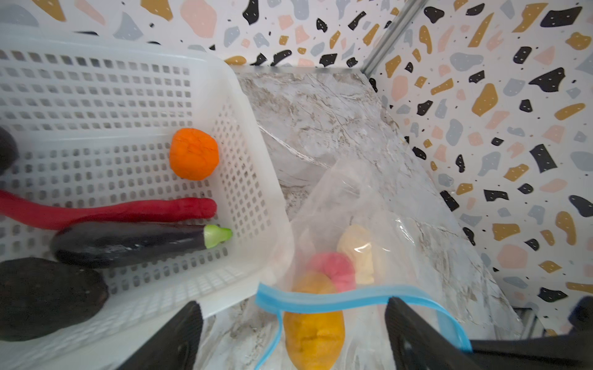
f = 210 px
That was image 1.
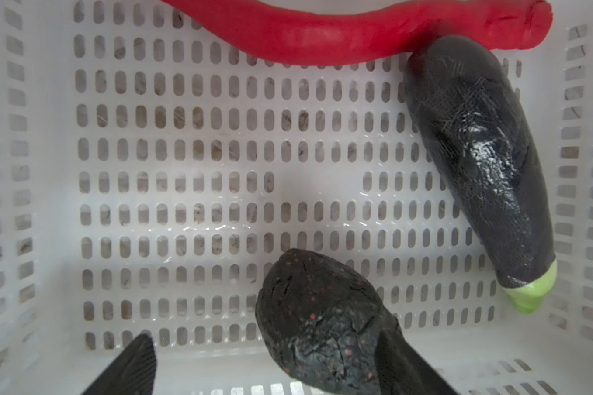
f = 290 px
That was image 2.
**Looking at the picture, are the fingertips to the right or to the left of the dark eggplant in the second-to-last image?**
right

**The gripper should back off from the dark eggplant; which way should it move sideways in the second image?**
left

